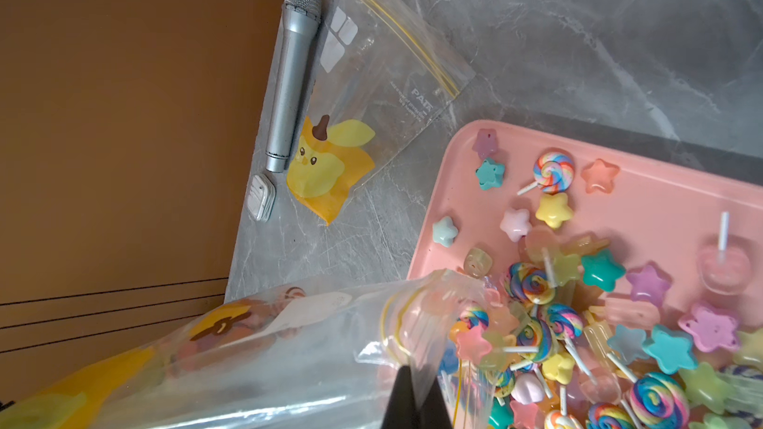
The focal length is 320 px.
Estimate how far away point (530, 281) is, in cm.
21.4
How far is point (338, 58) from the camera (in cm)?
31.2
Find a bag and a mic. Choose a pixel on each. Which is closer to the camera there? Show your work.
Bag: at (391, 73), depth ≈ 29.2 cm
Mic: at (303, 1), depth ≈ 39.5 cm
Depths: 29.2 < 39.5
Closer: bag
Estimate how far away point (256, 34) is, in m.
0.524
